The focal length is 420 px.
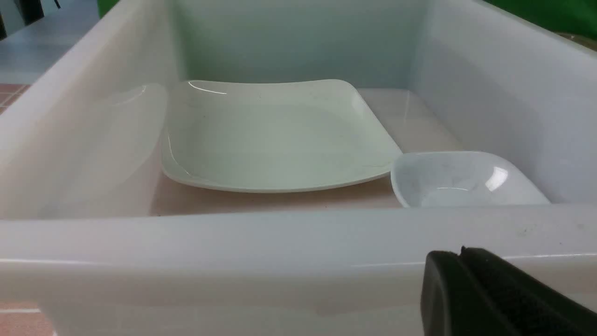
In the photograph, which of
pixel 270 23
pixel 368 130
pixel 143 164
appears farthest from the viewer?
pixel 270 23

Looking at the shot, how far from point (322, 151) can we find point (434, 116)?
0.187m

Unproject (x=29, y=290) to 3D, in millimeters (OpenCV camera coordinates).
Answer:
(-87, 38, 136)

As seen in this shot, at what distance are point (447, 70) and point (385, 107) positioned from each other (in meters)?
0.091

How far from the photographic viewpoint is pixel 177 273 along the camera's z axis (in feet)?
0.445

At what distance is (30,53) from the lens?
67.7 cm

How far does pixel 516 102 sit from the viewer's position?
40.1cm

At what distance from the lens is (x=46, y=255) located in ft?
0.443

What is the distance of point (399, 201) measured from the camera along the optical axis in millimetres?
393

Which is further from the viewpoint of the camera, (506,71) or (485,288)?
(506,71)

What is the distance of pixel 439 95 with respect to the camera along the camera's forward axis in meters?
0.543

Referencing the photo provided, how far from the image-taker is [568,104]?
1.132 feet

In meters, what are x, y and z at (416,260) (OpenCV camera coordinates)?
(0.038, 0.029, 0.138)

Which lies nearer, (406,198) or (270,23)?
(406,198)

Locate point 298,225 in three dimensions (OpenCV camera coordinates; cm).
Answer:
(-0.1, 1.9, 15.0)

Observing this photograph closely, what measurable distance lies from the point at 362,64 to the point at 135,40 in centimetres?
33.5

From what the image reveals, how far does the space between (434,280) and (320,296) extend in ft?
0.154

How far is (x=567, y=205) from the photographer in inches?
6.43

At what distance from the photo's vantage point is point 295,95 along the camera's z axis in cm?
56.7

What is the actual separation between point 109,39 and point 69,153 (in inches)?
4.60

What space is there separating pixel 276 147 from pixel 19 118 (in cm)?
27.6

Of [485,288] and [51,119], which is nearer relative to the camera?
[485,288]

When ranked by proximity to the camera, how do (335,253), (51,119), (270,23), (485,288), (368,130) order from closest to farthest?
(485,288) < (335,253) < (51,119) < (368,130) < (270,23)
